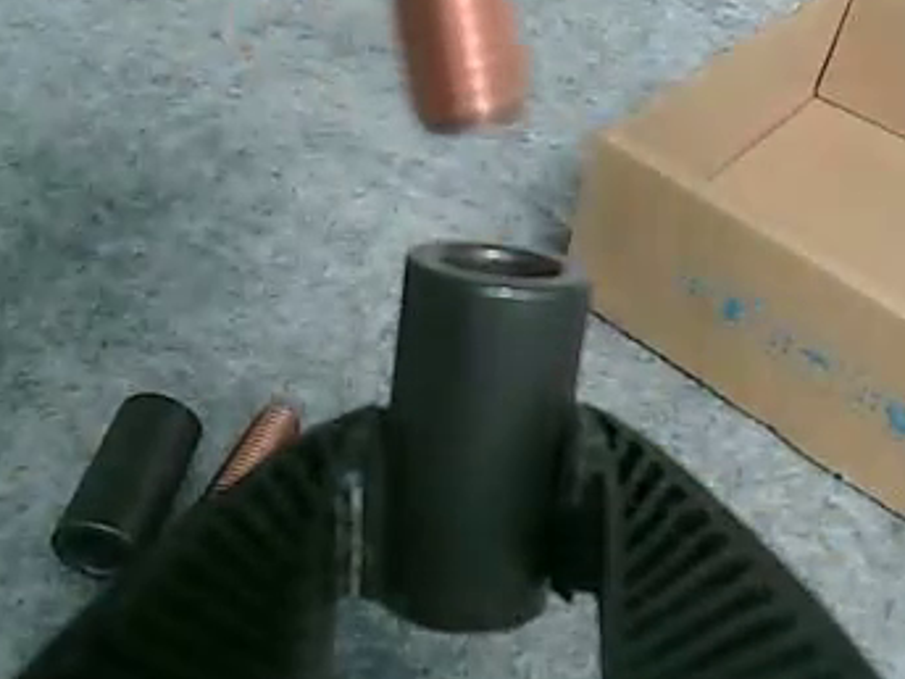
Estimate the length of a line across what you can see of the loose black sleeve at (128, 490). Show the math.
Real size ≈ 3.8 cm
Endpoints: (84, 575), (176, 400)
Size in pixels = √((176 − 84)² + (575 − 400)²) = 198 px
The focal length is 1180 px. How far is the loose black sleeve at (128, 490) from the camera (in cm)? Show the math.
Depth = focal length × real size ÷ size in pixels = 1180 × 3.8 ÷ 198 = 22.6 cm
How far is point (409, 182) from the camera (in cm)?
33.3
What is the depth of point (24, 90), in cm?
34.0
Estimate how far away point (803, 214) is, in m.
0.348
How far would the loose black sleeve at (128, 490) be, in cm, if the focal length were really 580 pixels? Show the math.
Depth = focal length × real size ÷ size in pixels = 580 × 3.8 ÷ 198 = 11.1 cm
